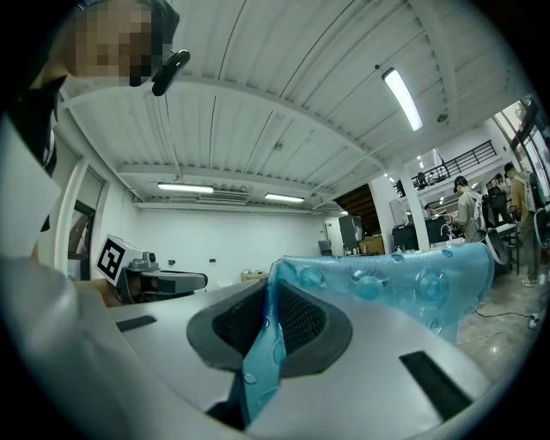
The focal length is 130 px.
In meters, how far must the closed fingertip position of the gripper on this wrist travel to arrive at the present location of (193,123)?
2.11

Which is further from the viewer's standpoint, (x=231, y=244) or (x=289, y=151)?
(x=231, y=244)

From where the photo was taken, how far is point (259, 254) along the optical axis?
388.4cm

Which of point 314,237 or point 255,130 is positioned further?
point 314,237

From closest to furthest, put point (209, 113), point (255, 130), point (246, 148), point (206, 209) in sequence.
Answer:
point (209, 113), point (255, 130), point (246, 148), point (206, 209)

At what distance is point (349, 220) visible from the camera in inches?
138.26

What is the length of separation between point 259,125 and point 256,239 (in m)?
3.13

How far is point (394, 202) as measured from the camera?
123.17 inches

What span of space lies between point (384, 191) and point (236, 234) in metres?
4.75

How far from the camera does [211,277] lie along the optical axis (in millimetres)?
3158

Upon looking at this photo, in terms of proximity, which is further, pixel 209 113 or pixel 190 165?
pixel 190 165

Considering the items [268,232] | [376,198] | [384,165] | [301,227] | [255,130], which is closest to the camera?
[255,130]

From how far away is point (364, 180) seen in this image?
9.429 ft

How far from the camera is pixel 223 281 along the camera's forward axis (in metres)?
3.04

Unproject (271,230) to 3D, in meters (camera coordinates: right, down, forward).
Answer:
(-0.119, 0.459, 4.267)

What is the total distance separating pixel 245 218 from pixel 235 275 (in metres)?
1.73

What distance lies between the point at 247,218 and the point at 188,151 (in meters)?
2.58

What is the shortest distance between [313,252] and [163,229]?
4.98 metres

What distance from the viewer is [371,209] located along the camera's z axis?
11.774 ft

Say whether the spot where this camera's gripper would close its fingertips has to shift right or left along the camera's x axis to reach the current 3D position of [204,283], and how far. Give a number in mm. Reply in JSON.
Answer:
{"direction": "left", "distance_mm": 102}

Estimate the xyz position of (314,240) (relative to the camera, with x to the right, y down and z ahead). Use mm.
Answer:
(1584, 917, 4927)

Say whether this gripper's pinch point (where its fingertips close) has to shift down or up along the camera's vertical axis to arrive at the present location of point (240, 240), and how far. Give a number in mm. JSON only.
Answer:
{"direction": "down", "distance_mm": 643}

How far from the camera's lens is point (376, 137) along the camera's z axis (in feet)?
5.84

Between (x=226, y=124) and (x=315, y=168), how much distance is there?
6.533 ft

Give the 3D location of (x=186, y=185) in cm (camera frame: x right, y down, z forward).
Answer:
(-173.2, -62.7, 223.7)

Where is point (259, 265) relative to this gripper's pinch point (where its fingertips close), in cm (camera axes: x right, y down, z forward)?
(-44.4, 142.4, 370.4)

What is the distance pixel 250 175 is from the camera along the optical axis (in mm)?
2690
